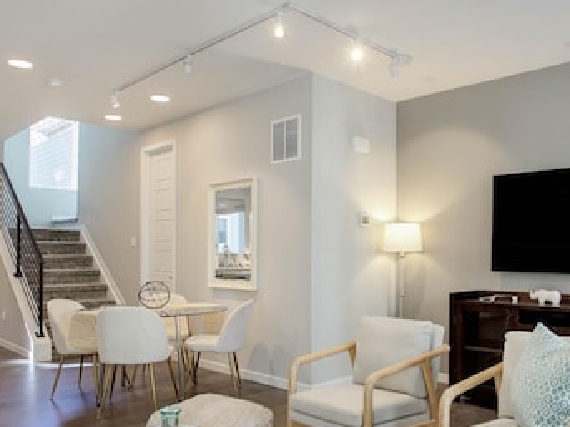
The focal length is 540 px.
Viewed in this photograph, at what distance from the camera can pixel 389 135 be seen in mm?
5509

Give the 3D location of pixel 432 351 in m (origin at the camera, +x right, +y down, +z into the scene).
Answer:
(0.80, 0.74, 2.78)

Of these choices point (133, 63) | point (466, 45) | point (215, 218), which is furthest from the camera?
point (215, 218)

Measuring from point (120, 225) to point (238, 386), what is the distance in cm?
343

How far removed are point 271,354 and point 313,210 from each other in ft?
4.64

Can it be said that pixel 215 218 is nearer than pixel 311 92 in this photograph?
No

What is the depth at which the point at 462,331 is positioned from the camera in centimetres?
419

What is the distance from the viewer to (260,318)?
512cm

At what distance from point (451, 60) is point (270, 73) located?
155 cm

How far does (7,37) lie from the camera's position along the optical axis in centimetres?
428

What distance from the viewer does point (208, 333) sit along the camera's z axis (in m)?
5.39

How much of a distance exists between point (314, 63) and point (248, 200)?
4.87 ft

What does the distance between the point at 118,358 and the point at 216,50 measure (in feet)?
8.02

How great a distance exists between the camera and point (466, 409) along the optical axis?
3.97m

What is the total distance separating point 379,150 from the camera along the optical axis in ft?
17.7

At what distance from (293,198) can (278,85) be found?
3.54 feet

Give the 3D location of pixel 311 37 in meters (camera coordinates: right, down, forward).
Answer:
(0.21, -1.26, 3.98)

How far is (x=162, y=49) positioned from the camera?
14.4 feet

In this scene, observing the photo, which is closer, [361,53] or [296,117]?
[361,53]

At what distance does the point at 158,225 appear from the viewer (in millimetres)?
6756

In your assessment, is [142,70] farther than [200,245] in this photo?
No

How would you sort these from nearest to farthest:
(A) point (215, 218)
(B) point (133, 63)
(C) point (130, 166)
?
1. (B) point (133, 63)
2. (A) point (215, 218)
3. (C) point (130, 166)

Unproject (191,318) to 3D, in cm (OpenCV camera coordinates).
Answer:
(-96, 112, 584)
